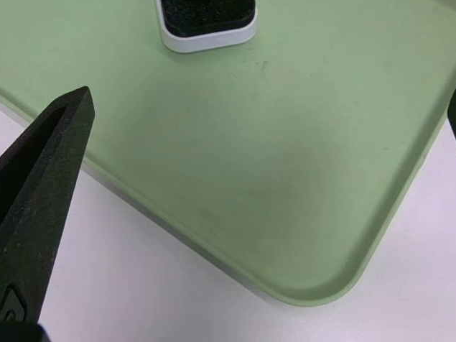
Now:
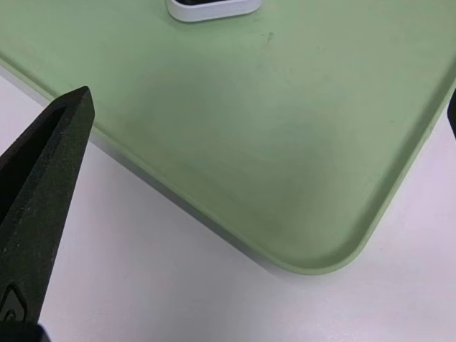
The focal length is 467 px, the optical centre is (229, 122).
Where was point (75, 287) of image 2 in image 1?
[75, 321]
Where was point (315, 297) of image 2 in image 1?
[313, 327]
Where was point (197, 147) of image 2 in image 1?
[193, 178]
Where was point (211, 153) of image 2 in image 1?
[208, 184]
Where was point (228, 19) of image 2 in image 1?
[222, 47]
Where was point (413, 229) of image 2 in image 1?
[409, 256]
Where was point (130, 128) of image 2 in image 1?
[127, 160]
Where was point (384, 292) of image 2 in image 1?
[381, 321]
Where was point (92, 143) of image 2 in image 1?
[90, 175]
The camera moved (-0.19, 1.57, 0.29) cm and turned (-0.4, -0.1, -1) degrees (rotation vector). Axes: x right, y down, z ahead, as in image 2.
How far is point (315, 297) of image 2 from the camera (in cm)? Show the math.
In image 1: (313, 327)
Lens distortion: small
With the camera's turn undone = (313, 327) rotated by (0.4, 0.1, 1) degrees = (310, 325)
Disparity in y = 325 - 297 = 28 px
Pixels from centre = 325 - 122 = 203 px
Depth = (focal length * move down - pixels from centre * move ahead) / disparity = (467 * 1.57 - 203 * 0.29) / 28 = (733.19 - 58.87) / 28 = 674.32 / 28 = 24.1 cm
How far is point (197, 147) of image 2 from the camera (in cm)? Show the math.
In image 1: (193, 178)
Lens distortion: small
With the camera's turn undone = (193, 178) rotated by (0.4, 0.1, 1) degrees = (193, 174)
Disparity in y = 174 - 147 = 27 px
Pixels from centre = 174 - 122 = 52 px
Depth = (focal length * move down - pixels from centre * move ahead) / disparity = (467 * 1.57 - 52 * 0.29) / 27 = (733.19 - 15.08) / 27 = 718.11 / 27 = 26.6 cm
